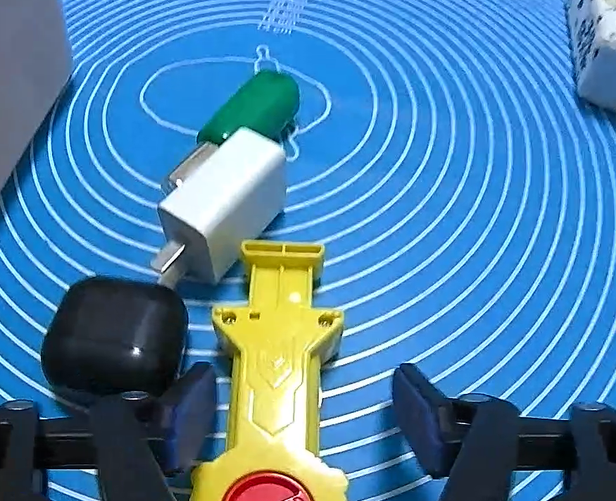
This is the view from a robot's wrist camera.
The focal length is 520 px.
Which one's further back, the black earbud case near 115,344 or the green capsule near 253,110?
the green capsule
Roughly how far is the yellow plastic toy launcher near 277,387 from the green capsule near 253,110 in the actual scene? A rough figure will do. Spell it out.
twelve centimetres
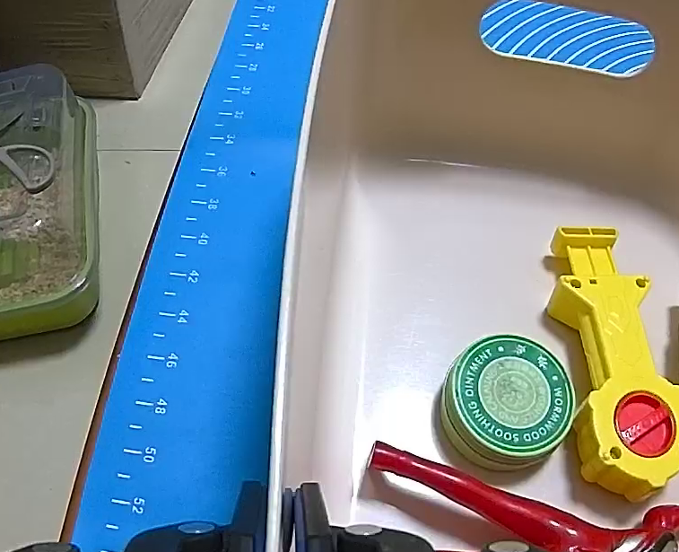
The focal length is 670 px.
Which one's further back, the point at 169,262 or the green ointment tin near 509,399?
the point at 169,262
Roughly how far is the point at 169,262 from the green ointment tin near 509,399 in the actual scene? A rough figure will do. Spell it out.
fifteen centimetres
